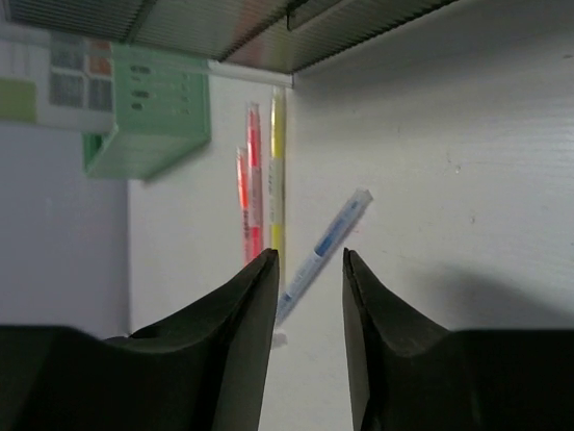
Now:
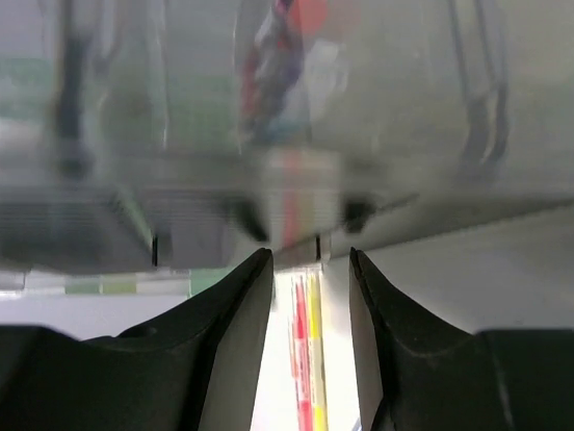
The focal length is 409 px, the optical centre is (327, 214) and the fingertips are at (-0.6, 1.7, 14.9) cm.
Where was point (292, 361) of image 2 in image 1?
[242, 190]
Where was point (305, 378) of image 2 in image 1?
[257, 205]
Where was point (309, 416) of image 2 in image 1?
[259, 241]
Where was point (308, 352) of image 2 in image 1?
[264, 177]
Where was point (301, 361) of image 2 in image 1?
[253, 189]
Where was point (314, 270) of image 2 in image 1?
[281, 86]
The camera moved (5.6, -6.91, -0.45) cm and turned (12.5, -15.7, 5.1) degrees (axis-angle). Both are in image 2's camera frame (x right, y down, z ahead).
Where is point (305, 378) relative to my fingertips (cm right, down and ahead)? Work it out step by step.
In image 1: (257, 205)
Lens distortion: small
With the camera's turn undone = (257, 205) rotated by (-12.5, 15.7, -5.1) degrees = (373, 297)
Disparity in y = 297 - 378 = -81 px
Pixels from centre = 297 - 214 = 83 px
Depth = (focal length * move down - pixels from centre * move ahead) / disparity = (409 * (-6.91) - 83 * (-0.45)) / (-81) = (-2826.19 - (-37.35)) / (-81) = -2788.84 / (-81) = 34.4 cm
Right of the camera = (x - centre x) * depth / focal length = (305 - 327) * 34.4 / 409 = -1.9 cm
Down from the camera = (y - centre y) * depth / focal length = (378 - 214) * 34.4 / 409 = 13.8 cm
From the fingertips = (right, down, depth) - fingertips = (-1.9, 13.8, 34.4) - (-0.6, 1.7, 14.9) = (-1.3, 12.1, 19.5) cm
Would the fingertips close on that exact spot? no
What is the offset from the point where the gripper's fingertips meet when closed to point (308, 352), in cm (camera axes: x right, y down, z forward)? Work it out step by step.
In image 1: (264, 177)
Lens distortion: small
With the camera's turn undone = (264, 177) rotated by (-12.5, 15.7, -5.1) degrees = (378, 268)
Disparity in y = 268 - 352 = -84 px
Pixels from centre = 268 - 214 = 54 px
Depth = (focal length * move down - pixels from centre * move ahead) / disparity = (409 * (-6.91) - 54 * (-0.45)) / (-84) = (-2826.19 - (-24.3)) / (-84) = -2801.89 / (-84) = 33.4 cm
Right of the camera = (x - centre x) * depth / focal length = (308 - 327) * 33.4 / 409 = -1.6 cm
Down from the camera = (y - centre y) * depth / focal length = (352 - 214) * 33.4 / 409 = 11.3 cm
From the fingertips = (right, down, depth) - fingertips = (-1.6, 11.3, 33.4) - (-0.6, 1.7, 14.9) = (-1.0, 9.6, 18.5) cm
Would the fingertips close on that exact spot? no
